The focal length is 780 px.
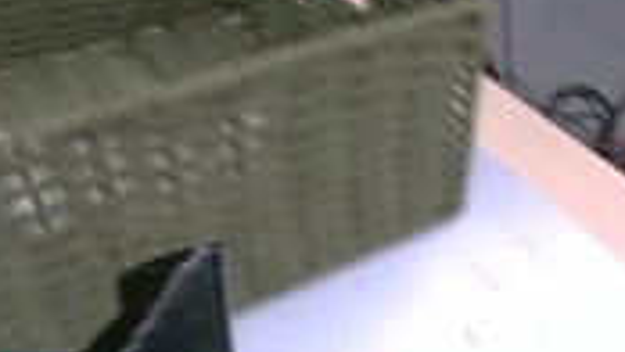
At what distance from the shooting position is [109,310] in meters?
0.31

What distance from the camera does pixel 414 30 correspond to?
312 millimetres

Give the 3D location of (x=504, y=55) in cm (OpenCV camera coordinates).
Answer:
(46.5, -29.0, 187.4)

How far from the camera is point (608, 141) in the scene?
60.25 inches

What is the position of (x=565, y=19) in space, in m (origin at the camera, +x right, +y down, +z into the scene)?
(0.657, -0.406, 2.000)

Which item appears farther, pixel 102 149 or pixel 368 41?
pixel 368 41

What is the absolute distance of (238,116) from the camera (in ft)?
0.97

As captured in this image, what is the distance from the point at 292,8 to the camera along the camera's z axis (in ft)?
1.60

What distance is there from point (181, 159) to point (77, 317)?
0.244 ft

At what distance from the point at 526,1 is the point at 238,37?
1.70 metres

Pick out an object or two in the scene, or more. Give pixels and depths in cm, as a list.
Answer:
- basket (113,123): 27.1 cm

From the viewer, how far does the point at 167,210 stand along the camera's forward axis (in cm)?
30.2

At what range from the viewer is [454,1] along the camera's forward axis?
32.0cm

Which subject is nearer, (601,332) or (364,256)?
(601,332)

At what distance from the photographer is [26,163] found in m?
0.26

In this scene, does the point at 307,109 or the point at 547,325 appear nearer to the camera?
the point at 307,109

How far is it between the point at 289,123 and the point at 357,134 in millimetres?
35

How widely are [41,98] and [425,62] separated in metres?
0.26
